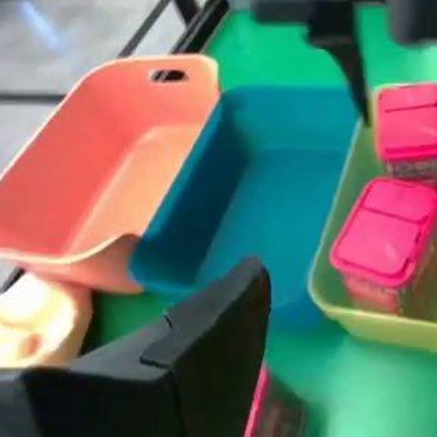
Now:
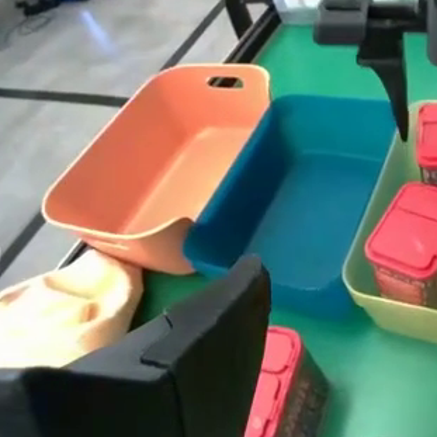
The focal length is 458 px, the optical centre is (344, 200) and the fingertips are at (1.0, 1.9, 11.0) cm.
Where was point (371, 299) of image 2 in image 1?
[342, 312]
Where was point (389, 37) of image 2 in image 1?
[343, 11]
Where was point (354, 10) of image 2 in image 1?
out of view
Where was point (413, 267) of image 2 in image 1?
[385, 274]
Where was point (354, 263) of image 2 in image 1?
[321, 273]
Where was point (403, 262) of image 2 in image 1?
[374, 269]
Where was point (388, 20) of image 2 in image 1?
out of view
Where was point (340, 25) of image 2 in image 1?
[284, 0]
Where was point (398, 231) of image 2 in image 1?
[366, 234]
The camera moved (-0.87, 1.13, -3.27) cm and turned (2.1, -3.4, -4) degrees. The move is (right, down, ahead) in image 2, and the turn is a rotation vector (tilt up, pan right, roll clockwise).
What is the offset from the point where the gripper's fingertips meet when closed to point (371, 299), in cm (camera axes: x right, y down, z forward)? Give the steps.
In image 1: (342, 312)
Lens distortion: small
Corrected for the turn = (342, 312) rotated by (-2.1, 3.4, 4) degrees = (361, 331)
Parallax in y = 331 - 299 = 32 px
Pixels from centre = 331 - 200 = 131 px
Depth = (focal length * move down - pixels from centre * move ahead) / parallax = (458 * 1.13 - 131 * (-3.27)) / 32 = (517.54 - (-428.37)) / 32 = 945.91 / 32 = 29.6 cm
Right of the camera = (x - centre x) * depth / focal length = (371 - 344) * 29.6 / 458 = 1.7 cm
Down from the camera = (y - centre y) * depth / focal length = (299 - 200) * 29.6 / 458 = 6.4 cm
Offset = (right, down, depth) - fingertips = (1.7, 6.4, 29.6) - (1.0, 1.9, 11.0) = (0.7, 4.5, 18.6) cm
Between the fingers? no
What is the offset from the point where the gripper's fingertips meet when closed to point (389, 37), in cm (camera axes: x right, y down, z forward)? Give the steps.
In image 1: (343, 11)
Lens distortion: small
Corrected for the turn = (343, 11) rotated by (-2.1, 3.4, 4) degrees = (382, 31)
Parallax in x = 382 - 389 = -7 px, too small to triangulate
Depth by eye ~ 27.4 cm
Right of the camera = (x - centre x) * depth / focal length = (389 - 344) * 27.4 / 458 = 2.7 cm
Down from the camera = (y - centre y) * depth / focal length = (37 - 200) * 27.4 / 458 = -9.8 cm
Offset = (right, down, depth) - fingertips = (2.7, -9.8, 27.4) - (1.0, 1.9, 11.0) = (1.7, -11.7, 16.4) cm
Between the fingers? no
